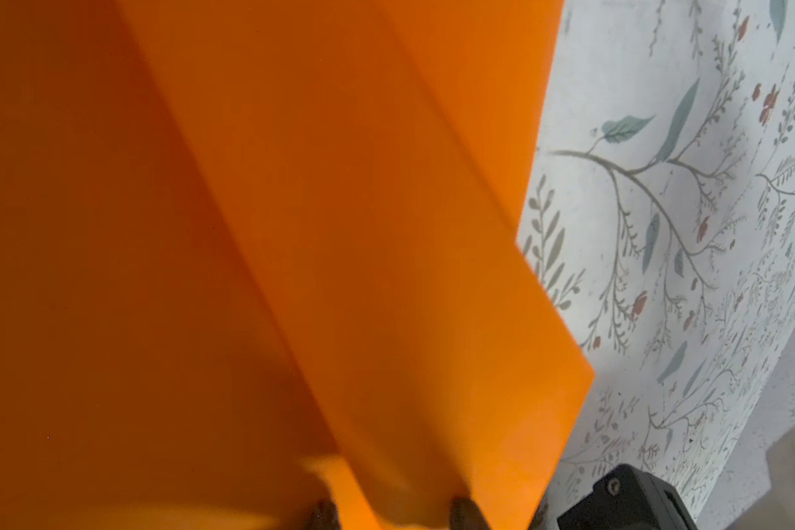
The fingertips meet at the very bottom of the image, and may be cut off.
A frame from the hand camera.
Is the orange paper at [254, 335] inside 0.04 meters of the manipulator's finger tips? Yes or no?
no
